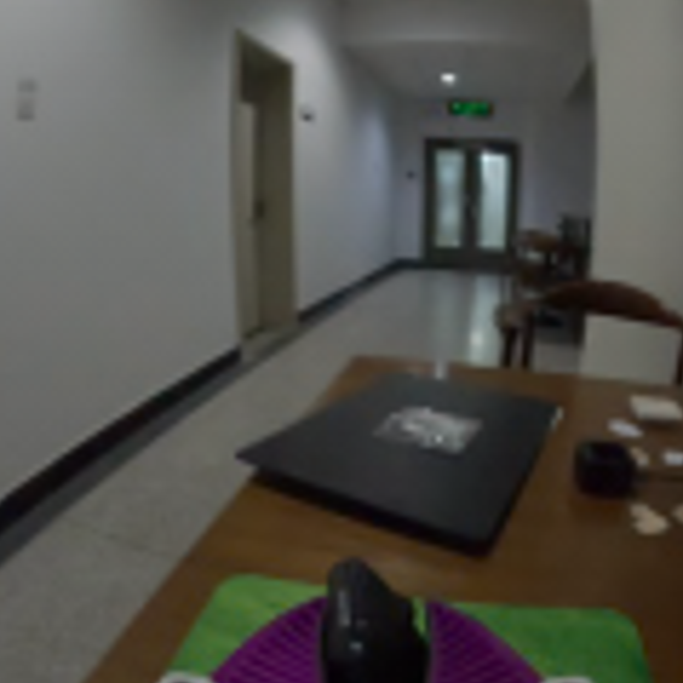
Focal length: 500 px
Give a pixel on the closed black laptop, and its distance along the optical axis in metres.
=> (433, 450), 0.44 m
Is the point at (519, 134) farther from the camera than the point at (60, 140), or is it the other way around?
=> The more distant is the point at (519, 134).
Give me the depth of the point at (266, 289). Give it in metres.
=> Estimated at 3.74 m.
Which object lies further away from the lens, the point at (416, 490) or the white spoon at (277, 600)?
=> This image doesn't seem to have a white spoon in it.
What depth does the camera see the green flat mat at (576, 651) at in metres?
=> 0.21 m or so.
